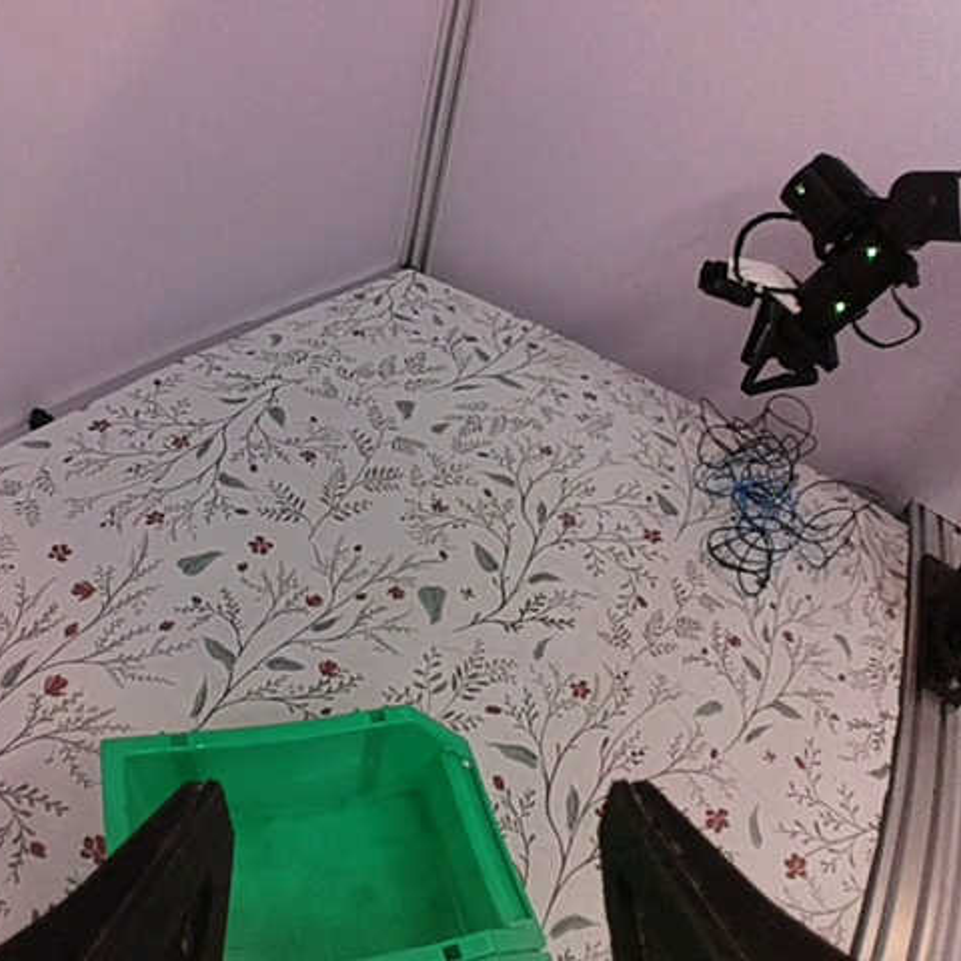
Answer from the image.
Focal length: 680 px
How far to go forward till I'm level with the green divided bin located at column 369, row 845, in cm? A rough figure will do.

14

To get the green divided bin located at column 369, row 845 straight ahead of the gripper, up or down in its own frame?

down

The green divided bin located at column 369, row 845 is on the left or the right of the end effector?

left

